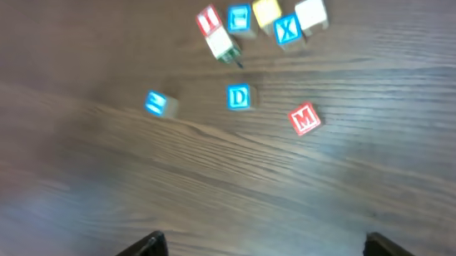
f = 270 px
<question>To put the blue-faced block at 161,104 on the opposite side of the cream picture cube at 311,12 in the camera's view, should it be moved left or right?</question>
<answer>right</answer>
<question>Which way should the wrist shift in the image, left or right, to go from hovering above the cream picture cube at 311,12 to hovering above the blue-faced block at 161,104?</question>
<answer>left</answer>
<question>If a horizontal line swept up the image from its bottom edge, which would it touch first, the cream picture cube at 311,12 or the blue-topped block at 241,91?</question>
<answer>the blue-topped block</answer>
